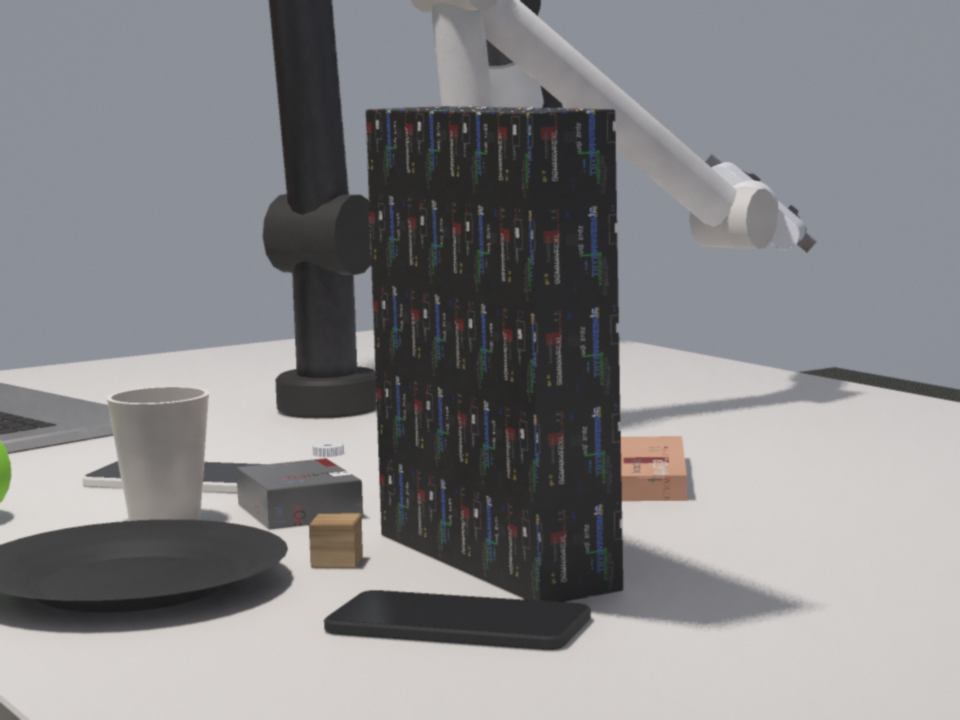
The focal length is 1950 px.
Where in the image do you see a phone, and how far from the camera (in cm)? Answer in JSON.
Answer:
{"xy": [459, 619], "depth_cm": 110.9}

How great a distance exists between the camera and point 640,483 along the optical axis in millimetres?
1422

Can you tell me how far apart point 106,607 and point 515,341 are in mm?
291

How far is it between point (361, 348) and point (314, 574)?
979mm

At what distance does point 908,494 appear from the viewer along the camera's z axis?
1421mm

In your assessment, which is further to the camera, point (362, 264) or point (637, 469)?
point (362, 264)

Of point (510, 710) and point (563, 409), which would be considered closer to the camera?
point (510, 710)

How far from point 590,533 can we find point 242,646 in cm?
22.0

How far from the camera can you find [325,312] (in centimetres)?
178.9

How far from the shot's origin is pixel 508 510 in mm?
1181

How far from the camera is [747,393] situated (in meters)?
1.855

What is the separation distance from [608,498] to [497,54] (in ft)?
2.969

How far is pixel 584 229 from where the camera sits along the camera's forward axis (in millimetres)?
1142

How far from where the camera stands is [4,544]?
127.0 centimetres

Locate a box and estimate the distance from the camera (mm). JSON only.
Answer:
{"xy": [297, 492], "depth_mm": 1373}

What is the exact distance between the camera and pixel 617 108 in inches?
64.99

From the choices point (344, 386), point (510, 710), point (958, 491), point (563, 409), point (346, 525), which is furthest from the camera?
point (344, 386)

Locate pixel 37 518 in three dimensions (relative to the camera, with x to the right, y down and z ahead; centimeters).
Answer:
(-32.3, 11.6, 142.3)

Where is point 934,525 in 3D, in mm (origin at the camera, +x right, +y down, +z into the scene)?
(309, 113, 1328)
